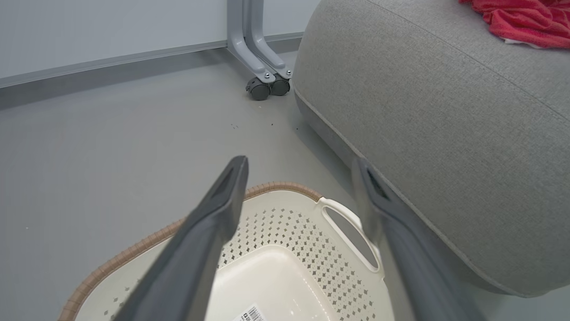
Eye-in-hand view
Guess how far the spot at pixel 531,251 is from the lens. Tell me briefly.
Along the camera's viewing axis, the spot at pixel 531,251 is 286 millimetres out.
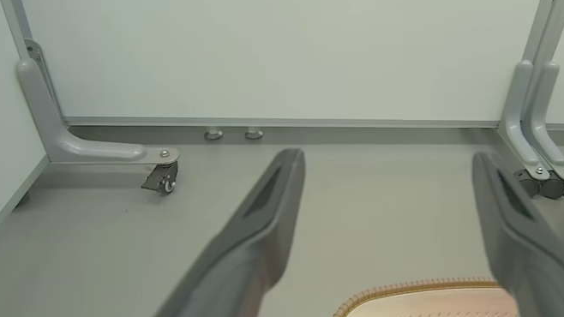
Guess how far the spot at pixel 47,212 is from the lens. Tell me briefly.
Along the camera's viewing axis, the spot at pixel 47,212 is 825 millimetres out.
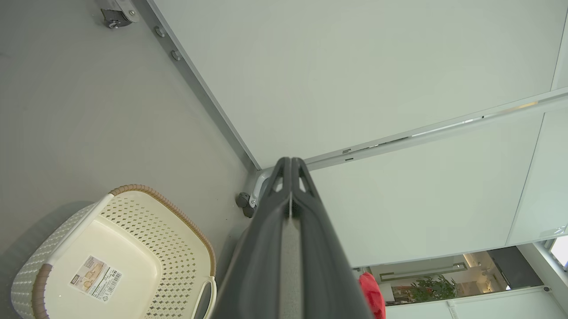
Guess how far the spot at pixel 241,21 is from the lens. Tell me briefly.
Along the camera's viewing axis, the spot at pixel 241,21 is 662 millimetres out.
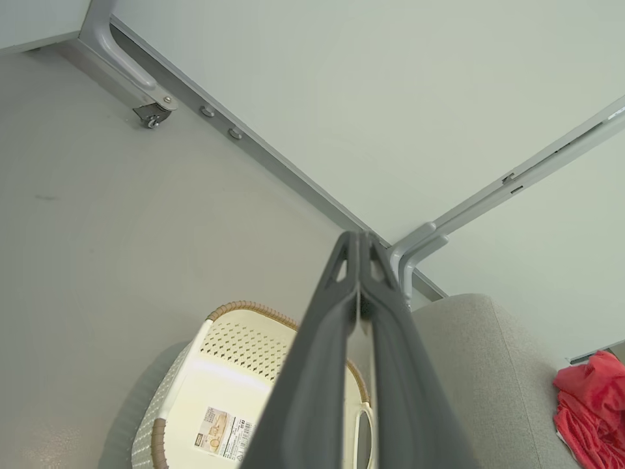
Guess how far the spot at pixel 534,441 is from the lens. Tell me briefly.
Along the camera's viewing axis, the spot at pixel 534,441 is 436 millimetres out.
